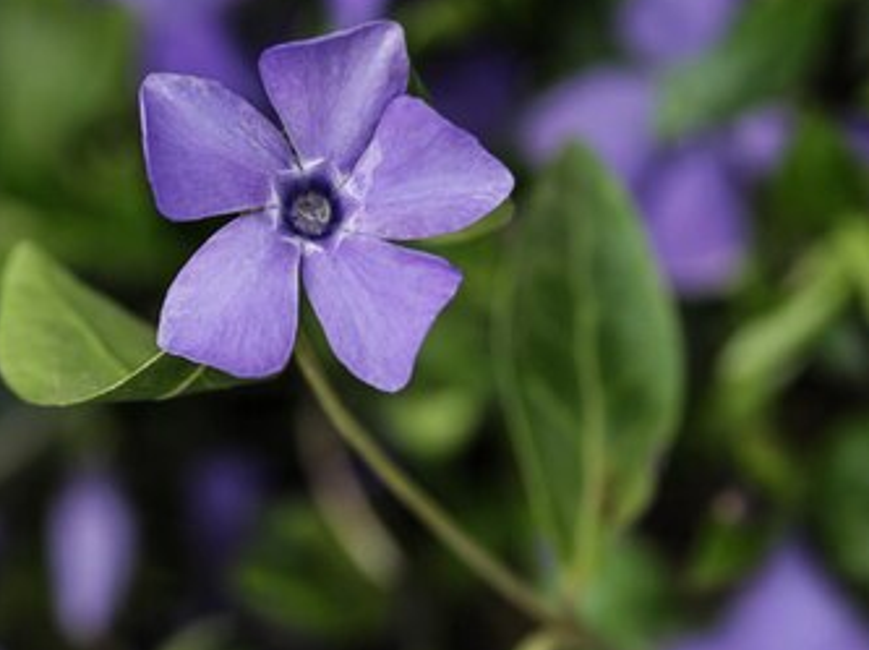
[request] Camera-to-green leaf at column 585, row 361 range?
A: 185mm
B: 291mm
[reply] B: 291mm
[request] the five-petaled flower at column 314, row 207, width
A: 17mm
B: 10mm
C: 44mm
D: 27mm
[reply] D: 27mm
[request] Is the width of the flower petal at column 424, row 176 above 28mm?
A: Yes
B: No
[reply] B: No
[request] Next: overall length of the green leaf at column 585, row 361.
A: 21mm
B: 71mm
C: 39mm
[reply] C: 39mm
[request] how wide would u say the green leaf at column 585, row 361 is
[reply] 16mm
